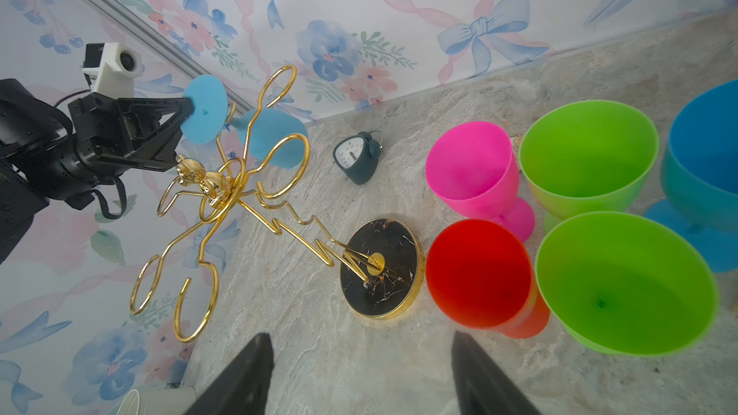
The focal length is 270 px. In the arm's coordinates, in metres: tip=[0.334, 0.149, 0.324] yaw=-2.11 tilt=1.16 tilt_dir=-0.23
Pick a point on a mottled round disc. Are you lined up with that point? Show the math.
Mottled round disc: pixel (383, 238)
Spot straight below the gripper: (514, 374)
Offset right in the image ~ -0.147 m
Offset up in the image ~ 0.187 m
Image right, in the arm's axes = (cos(yaw), sin(yaw)) = (cos(-2.11), sin(-2.11)) = (-0.513, -0.858)
Image up, in the arm's axes = (-sin(yaw), cos(yaw)) = (0.858, -0.513)
Move = offset right * image right + offset up * image up = -0.147 * (-0.513, -0.858) + 0.187 * (0.858, -0.513) = (0.236, 0.030) m
New position = tip + move = (0.334, 0.149) + (0.236, 0.030) = (0.570, 0.179) m
Length of the move = sqrt(0.236**2 + 0.030**2) = 0.238 m
Lined up (within 0.02 m)? 0.238 >= 0.02, so no
